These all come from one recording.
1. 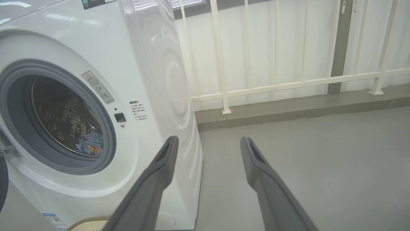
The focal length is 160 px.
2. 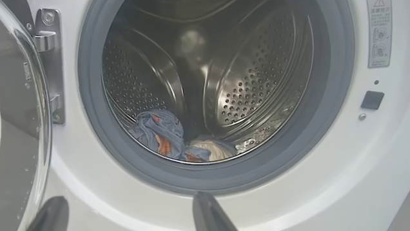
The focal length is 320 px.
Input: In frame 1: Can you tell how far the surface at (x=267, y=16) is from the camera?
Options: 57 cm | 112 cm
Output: 112 cm
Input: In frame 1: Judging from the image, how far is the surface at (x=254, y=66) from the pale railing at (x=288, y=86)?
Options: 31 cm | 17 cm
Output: 31 cm
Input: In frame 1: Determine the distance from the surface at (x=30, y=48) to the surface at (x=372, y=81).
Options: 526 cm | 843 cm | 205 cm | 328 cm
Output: 205 cm
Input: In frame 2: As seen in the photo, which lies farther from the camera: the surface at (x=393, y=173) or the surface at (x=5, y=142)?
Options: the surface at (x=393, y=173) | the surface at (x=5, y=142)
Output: the surface at (x=393, y=173)
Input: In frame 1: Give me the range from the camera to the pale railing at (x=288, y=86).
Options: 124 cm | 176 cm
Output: 124 cm
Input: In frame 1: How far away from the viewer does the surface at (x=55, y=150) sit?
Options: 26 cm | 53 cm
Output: 53 cm
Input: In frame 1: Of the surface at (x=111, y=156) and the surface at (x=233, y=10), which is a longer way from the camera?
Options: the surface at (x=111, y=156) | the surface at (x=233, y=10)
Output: the surface at (x=233, y=10)
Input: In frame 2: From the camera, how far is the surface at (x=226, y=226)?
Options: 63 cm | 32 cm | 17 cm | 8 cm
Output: 8 cm
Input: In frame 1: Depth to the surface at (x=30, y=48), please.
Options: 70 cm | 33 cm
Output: 33 cm
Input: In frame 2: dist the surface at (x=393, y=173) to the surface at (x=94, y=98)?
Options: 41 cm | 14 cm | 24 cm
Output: 41 cm
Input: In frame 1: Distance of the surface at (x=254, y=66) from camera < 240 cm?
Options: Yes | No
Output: Yes
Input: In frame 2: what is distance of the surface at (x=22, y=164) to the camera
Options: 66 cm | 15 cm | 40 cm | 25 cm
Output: 25 cm
